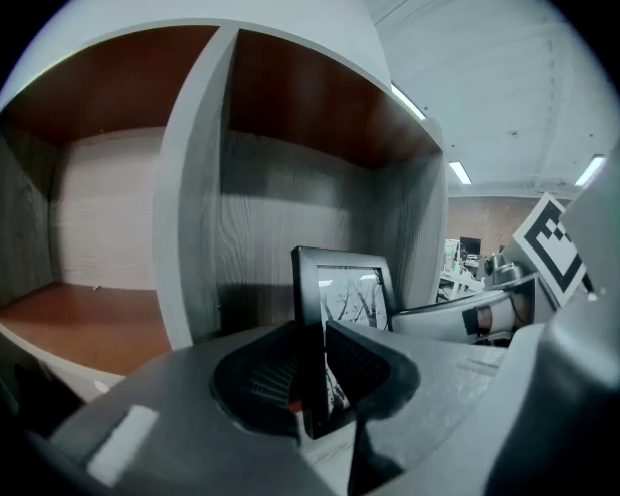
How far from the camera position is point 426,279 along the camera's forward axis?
177 mm

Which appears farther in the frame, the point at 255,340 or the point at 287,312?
the point at 287,312

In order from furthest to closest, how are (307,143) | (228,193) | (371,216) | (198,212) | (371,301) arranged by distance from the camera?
1. (371,216)
2. (307,143)
3. (228,193)
4. (371,301)
5. (198,212)

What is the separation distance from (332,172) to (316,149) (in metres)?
0.042

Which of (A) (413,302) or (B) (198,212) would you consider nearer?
(B) (198,212)

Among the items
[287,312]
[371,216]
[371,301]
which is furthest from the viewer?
[371,216]

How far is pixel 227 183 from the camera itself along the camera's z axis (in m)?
0.154

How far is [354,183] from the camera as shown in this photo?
0.768 ft

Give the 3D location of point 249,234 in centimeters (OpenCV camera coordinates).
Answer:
(-7.3, -1.6, 17.5)

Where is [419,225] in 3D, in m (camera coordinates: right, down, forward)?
(0.154, -0.031, 0.185)

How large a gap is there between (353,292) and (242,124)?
211 mm

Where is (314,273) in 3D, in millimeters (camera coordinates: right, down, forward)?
(3, 19, 112)

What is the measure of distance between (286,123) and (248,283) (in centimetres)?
19.6

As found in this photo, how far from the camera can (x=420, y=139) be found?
0.130 m

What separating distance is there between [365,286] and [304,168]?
0.168m

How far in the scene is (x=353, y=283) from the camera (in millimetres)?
123

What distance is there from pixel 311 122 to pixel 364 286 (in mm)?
177

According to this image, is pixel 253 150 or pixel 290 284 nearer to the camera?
pixel 253 150

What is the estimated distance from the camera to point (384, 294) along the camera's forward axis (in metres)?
0.133

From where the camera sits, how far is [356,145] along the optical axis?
0.175 metres

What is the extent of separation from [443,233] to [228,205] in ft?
0.891

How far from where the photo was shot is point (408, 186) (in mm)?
195

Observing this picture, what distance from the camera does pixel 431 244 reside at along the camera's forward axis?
0.172 meters
